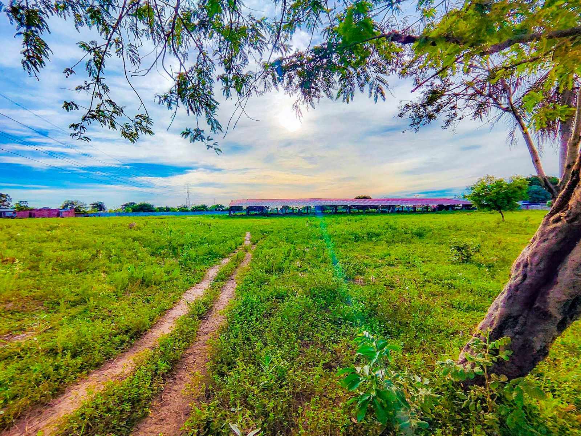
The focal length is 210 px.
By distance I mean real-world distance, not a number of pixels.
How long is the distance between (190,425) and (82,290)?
223 inches

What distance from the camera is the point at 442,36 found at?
6.12 ft

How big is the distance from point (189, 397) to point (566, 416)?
4.56 m

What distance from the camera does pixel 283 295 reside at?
20.2 feet

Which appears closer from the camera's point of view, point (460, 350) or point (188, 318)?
point (460, 350)

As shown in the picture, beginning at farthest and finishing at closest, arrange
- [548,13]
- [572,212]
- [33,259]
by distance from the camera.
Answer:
[33,259] → [572,212] → [548,13]

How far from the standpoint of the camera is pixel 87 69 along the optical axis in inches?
124

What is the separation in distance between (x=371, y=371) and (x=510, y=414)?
1.45 m

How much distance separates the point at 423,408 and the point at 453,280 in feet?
20.0

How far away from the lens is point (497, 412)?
2.34 metres

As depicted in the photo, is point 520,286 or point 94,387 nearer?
point 520,286

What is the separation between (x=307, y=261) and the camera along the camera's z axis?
962 cm

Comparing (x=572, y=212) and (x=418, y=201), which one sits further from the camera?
(x=418, y=201)

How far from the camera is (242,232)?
760 inches

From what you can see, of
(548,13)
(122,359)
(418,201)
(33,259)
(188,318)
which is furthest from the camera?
(418,201)

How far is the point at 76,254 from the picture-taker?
27.6 ft

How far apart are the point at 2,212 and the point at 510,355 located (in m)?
97.6

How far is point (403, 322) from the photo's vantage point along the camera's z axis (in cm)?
456

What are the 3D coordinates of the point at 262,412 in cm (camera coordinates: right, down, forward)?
(-35, 244, 262)

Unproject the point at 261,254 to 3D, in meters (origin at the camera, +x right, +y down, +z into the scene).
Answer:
(-1.43, 1.85, 10.48)

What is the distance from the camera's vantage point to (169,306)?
18.2ft

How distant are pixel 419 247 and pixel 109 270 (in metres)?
14.5

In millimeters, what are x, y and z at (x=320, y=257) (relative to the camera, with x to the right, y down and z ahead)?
(1477, 1901, 10148)
